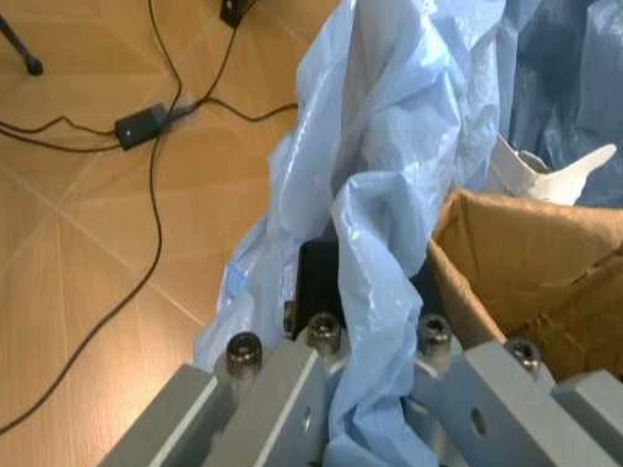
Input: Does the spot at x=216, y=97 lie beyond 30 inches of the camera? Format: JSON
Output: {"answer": true}
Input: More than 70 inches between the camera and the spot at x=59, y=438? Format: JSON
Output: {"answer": false}
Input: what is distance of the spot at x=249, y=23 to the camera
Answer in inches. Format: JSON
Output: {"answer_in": 49.6}
